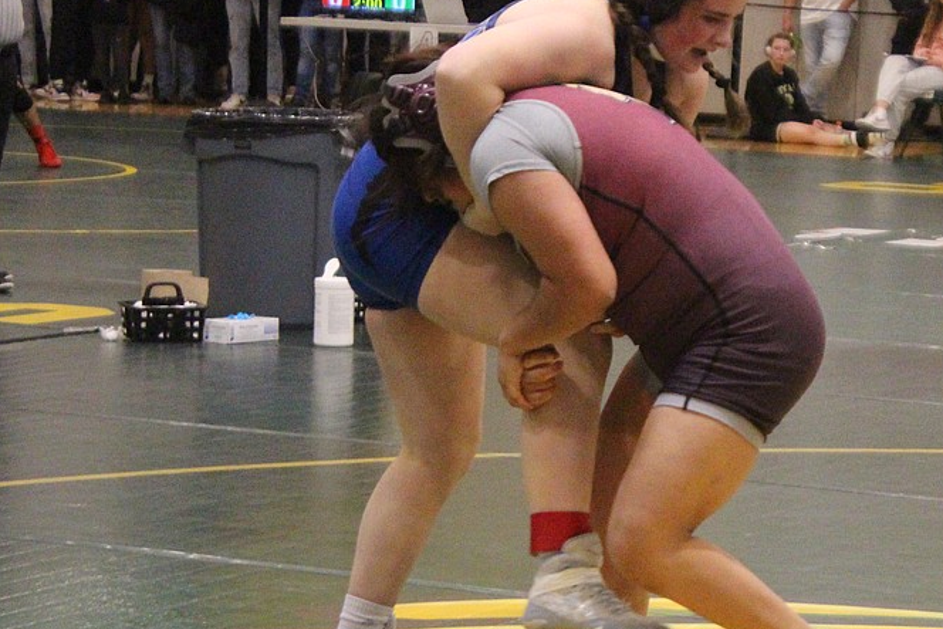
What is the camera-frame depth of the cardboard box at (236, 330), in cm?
893.0
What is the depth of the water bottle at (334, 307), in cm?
892.2
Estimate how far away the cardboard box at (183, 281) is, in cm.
898.4
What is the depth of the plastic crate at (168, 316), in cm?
885.2
